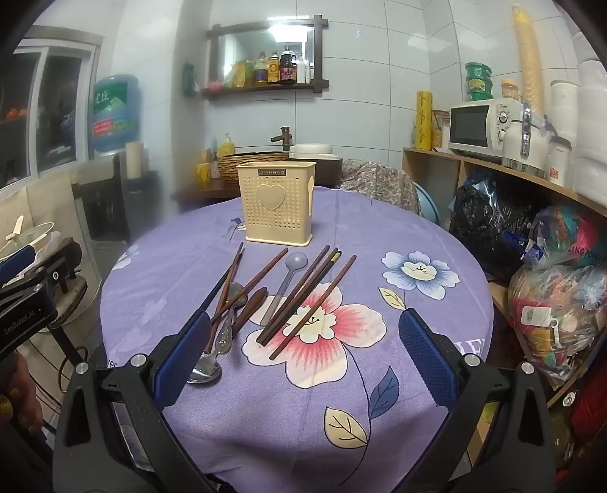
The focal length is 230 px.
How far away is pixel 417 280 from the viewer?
0.341 m

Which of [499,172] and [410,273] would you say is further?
[499,172]

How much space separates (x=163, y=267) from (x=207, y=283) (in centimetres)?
11.4

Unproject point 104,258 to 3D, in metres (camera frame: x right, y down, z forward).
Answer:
(-1.056, 0.075, 0.894)

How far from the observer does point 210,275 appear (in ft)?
1.161

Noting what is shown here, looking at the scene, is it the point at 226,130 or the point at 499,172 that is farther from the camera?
the point at 226,130

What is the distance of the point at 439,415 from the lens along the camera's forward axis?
0.461ft

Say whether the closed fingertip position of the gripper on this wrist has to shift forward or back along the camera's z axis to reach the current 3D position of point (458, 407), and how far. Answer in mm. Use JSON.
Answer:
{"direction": "back", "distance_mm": 88}

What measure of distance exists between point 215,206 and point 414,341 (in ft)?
2.390

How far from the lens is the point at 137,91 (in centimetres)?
76.1

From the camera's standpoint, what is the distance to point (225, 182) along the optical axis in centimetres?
112.0

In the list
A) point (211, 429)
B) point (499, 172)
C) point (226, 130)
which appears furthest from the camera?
point (226, 130)

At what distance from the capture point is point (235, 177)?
1024mm

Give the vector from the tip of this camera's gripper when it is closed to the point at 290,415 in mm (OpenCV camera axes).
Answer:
(-12, 108, 29)

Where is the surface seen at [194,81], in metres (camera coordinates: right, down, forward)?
(-0.595, -0.889, 0.937)

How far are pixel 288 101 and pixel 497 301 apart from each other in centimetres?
143.7

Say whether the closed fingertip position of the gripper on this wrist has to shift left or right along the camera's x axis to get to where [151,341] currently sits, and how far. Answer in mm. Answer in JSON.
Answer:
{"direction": "left", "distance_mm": 184}

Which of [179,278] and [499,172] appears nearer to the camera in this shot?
[179,278]

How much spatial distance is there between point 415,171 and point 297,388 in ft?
4.963

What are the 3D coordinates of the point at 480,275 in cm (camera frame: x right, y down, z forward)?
(32.3, 5.7, 33.8)

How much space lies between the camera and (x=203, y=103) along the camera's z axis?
47.13 inches

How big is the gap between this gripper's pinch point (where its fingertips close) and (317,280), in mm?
214

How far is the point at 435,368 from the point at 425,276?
32.1 cm

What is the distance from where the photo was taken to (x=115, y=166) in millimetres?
725

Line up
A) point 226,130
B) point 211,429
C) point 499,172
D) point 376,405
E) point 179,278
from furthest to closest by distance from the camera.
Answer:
point 226,130 → point 499,172 → point 179,278 → point 376,405 → point 211,429

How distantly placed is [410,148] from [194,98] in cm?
137.1

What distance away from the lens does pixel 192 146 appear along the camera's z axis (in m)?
1.164
